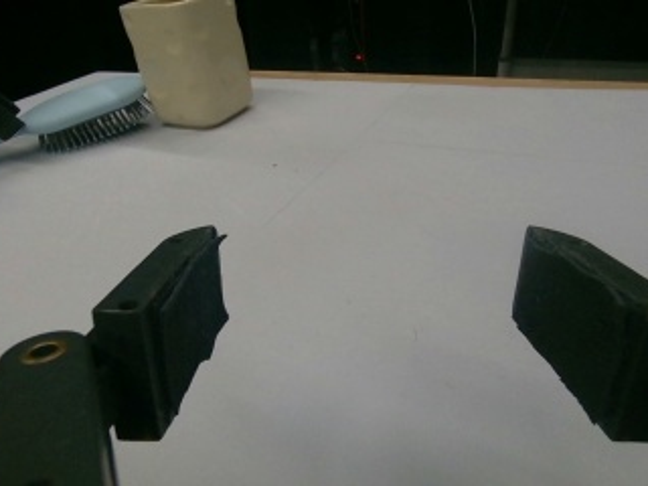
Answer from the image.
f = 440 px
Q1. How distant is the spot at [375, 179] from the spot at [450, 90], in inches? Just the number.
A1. 7.6

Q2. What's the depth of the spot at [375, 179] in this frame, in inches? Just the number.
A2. 11.8

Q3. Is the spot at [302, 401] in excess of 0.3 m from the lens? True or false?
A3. false

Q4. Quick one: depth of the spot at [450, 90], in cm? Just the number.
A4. 43.1

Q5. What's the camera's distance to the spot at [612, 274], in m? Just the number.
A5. 0.078

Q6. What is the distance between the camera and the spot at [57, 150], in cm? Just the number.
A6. 41.6

